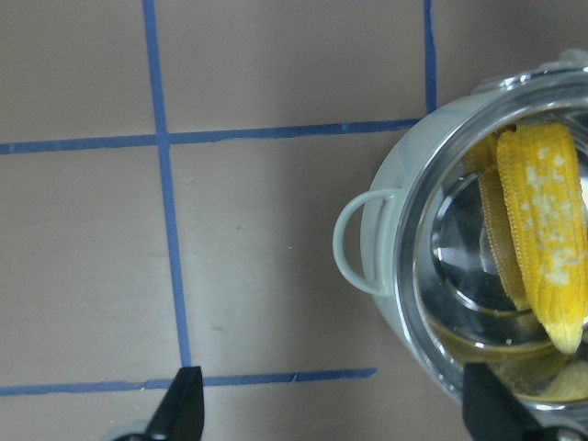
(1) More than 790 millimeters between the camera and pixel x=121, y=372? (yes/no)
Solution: no
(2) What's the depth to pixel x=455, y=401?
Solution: 428 millimeters
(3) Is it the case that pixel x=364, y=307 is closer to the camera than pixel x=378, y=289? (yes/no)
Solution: no
